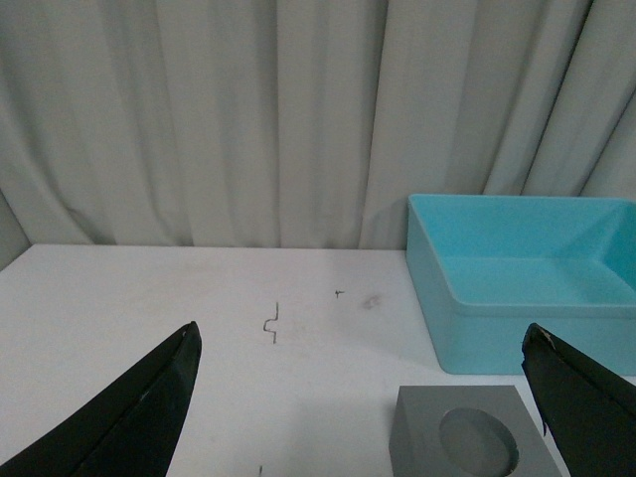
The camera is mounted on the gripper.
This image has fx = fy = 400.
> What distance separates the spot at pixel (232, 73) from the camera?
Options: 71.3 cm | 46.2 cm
46.2 cm
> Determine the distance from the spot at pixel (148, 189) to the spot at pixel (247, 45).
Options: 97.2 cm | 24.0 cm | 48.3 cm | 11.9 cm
24.0 cm
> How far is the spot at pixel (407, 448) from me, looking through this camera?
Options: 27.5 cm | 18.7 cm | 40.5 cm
27.5 cm
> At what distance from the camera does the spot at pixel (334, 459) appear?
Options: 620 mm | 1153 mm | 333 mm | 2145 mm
333 mm
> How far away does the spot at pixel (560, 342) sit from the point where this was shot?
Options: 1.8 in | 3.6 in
3.6 in
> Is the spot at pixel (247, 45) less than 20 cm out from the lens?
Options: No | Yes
No
